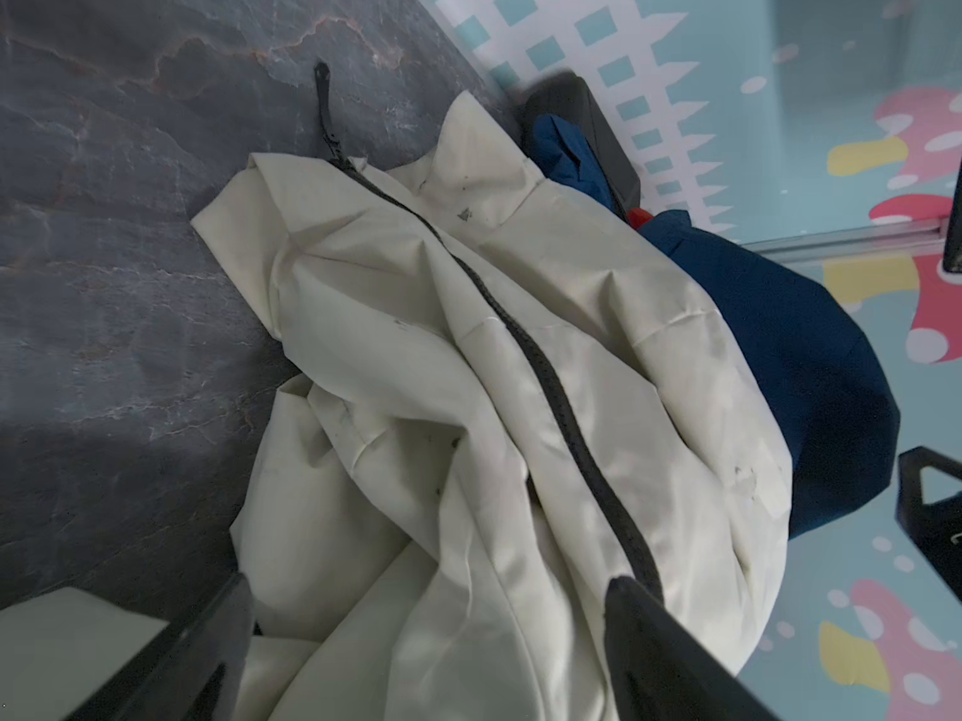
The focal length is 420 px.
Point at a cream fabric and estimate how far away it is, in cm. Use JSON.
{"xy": [441, 573], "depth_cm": 13.8}
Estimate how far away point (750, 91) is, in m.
0.44
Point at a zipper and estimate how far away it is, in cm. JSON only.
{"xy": [614, 509], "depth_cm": 14.7}
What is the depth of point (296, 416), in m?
0.20
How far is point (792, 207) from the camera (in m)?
0.62
